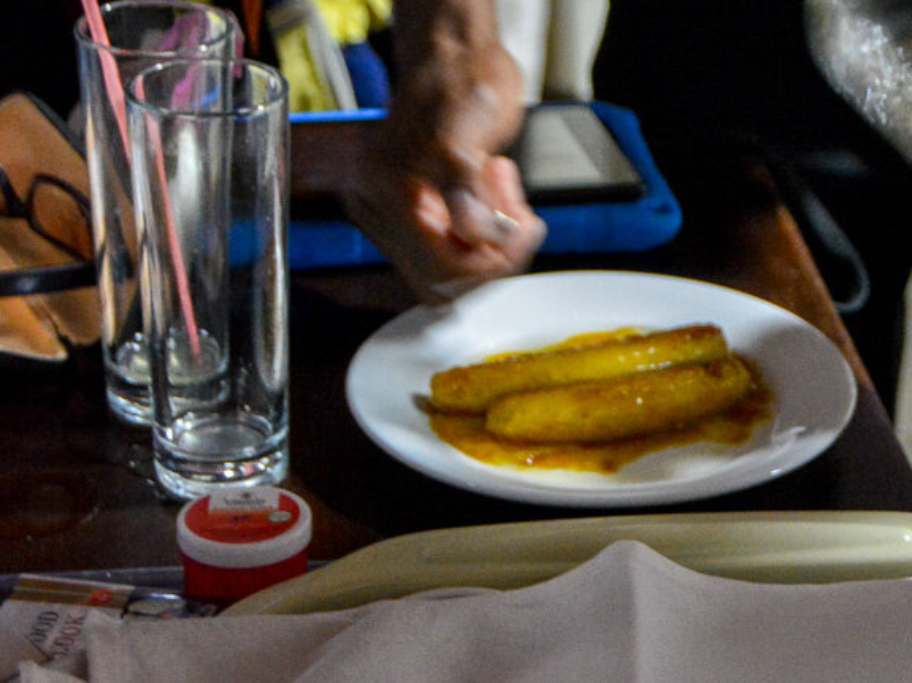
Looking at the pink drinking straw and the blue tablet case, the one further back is the blue tablet case.
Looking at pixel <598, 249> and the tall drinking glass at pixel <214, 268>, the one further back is pixel <598, 249>.
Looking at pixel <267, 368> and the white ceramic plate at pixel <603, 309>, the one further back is the white ceramic plate at pixel <603, 309>.
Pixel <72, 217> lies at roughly 95.0 cm from the camera.
